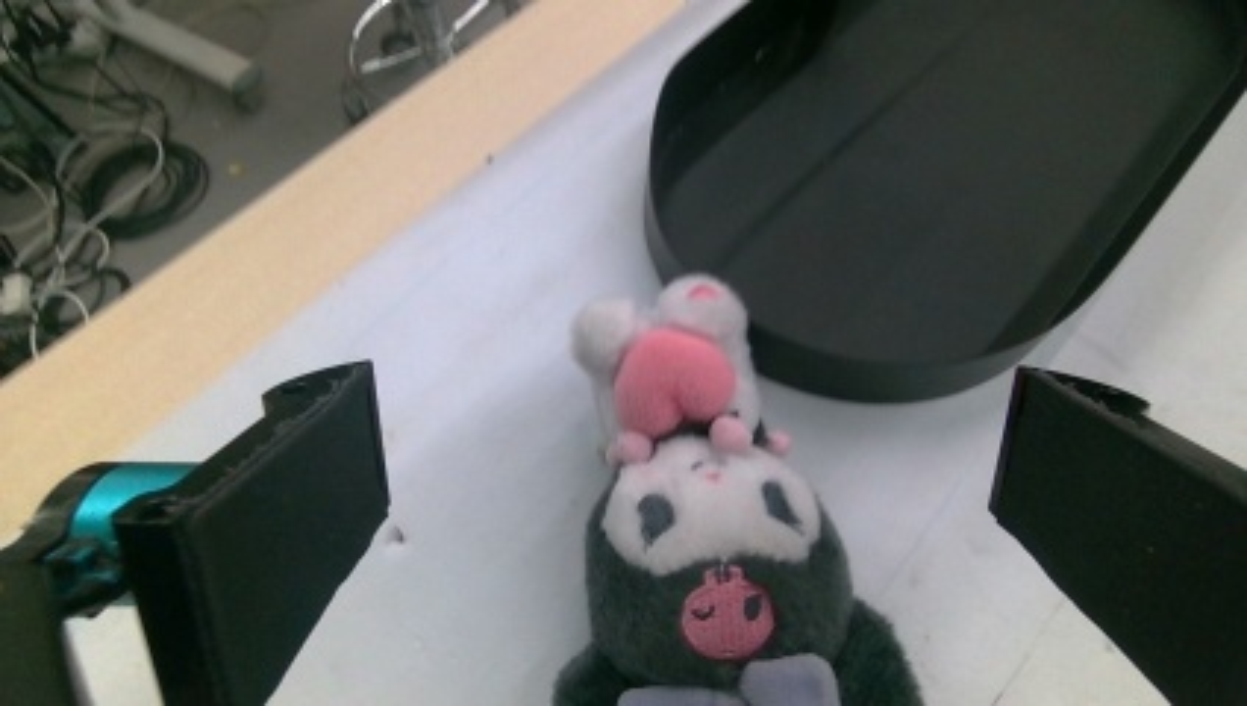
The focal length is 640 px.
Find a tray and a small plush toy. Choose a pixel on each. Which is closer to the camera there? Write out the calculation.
Tray: at (924, 154), depth ≈ 24.3 cm
Small plush toy: at (730, 622), depth ≈ 13.0 cm
Comparison: 13.0 < 24.3
Closer: small plush toy
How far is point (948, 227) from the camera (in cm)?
22.7
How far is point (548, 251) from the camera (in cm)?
23.7
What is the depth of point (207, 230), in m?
1.115
